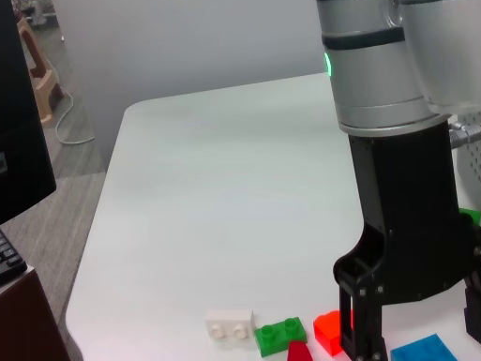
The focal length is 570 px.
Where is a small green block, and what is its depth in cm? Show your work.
Position in the image: (273, 338)
Opposite edges: (258, 343), (303, 329)
Size in the image = sqrt((303 - 258)**2 + (343 - 329)**2) = 47 px
Real size ~ 3.0 cm
Depth = focal length * real size / size in the image = 570 * 3.0 / 47 = 36.4 cm
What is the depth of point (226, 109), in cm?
69.2
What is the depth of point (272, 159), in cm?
57.2
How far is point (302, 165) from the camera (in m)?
0.552
